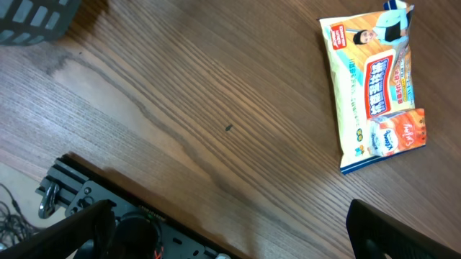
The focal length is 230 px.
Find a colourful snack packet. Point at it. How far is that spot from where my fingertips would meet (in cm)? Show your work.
Where the fingertips would meet: pixel (228, 212), depth ~ 9.5 cm
Colourful snack packet: pixel (397, 129), depth ~ 31.5 cm
Forward = object depth - fingertip depth = 31.5 - 9.5 = 22.0 cm
Right of the fingertips ~ 22.7 cm
Down from the fingertips ~ -3.5 cm
Distance = sqrt(forward**2 + right**2 + down**2) = sqrt(22.0**2 + 22.7**2 + (-3.5)**2) = 31.8 cm
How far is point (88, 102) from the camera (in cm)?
32.2
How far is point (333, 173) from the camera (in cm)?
37.4
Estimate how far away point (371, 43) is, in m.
0.290
